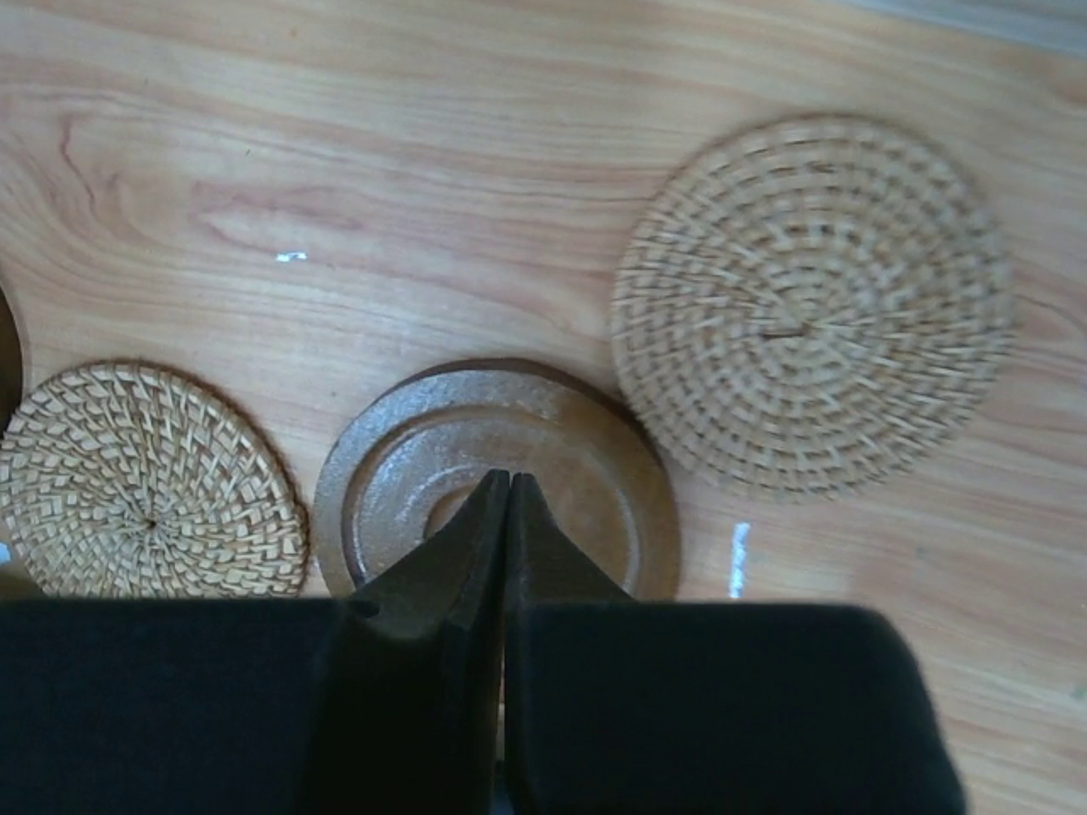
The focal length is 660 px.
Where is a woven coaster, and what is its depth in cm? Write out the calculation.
Position in the image: (812, 304)
Edge pixels: (625, 393), (993, 222)
Size in the image = √((993 − 625)² + (393 − 222)²) = 406 px
Actual size ≈ 9.8 cm
Distance = focal length × actual size / size in the image = 660 × 9.8 / 406 = 15.9 cm
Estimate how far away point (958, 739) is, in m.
0.203
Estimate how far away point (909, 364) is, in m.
0.165
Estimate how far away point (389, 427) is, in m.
0.189
